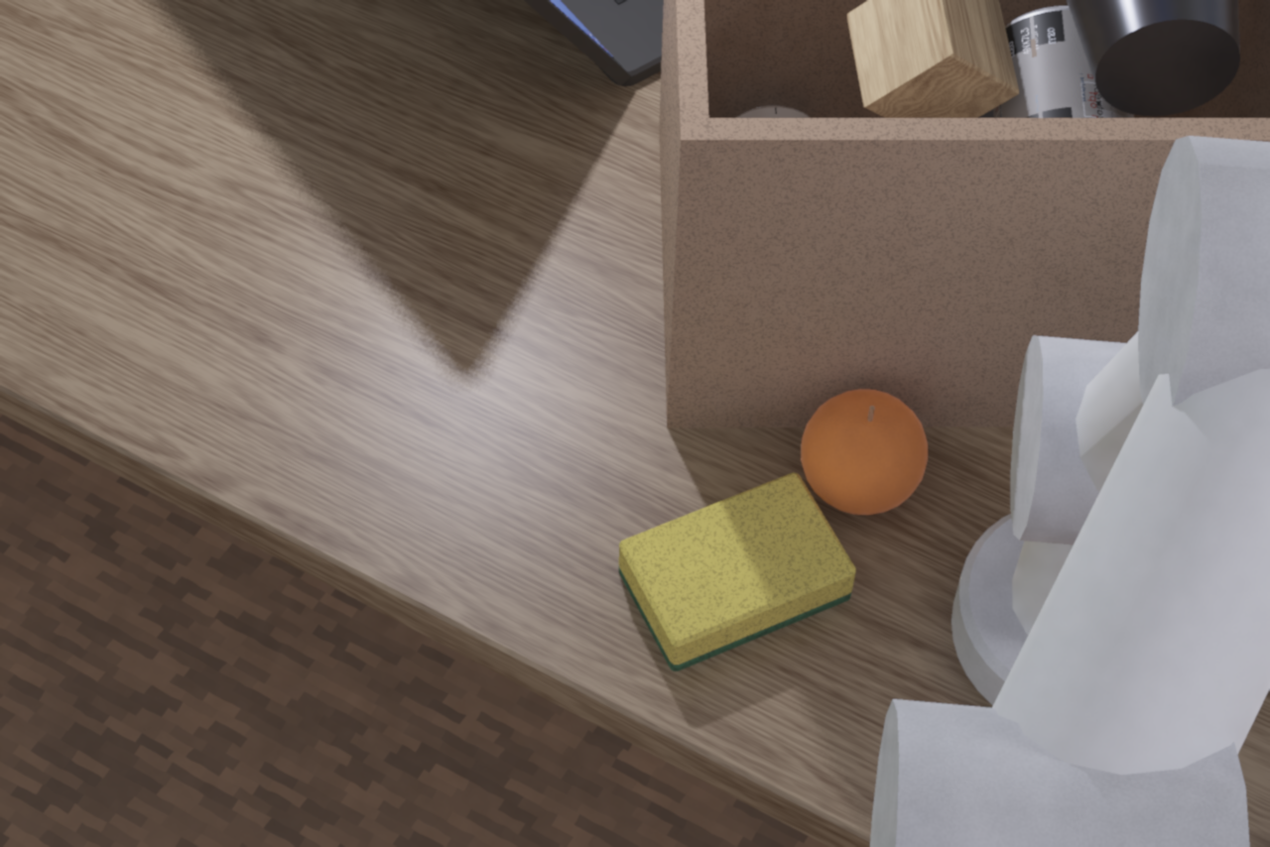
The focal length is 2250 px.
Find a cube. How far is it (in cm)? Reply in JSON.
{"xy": [932, 58], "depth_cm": 103.7}
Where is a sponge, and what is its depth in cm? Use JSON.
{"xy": [735, 571], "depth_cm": 105.7}
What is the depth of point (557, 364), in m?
1.16
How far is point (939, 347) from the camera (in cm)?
108.1
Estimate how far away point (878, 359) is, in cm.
108.8
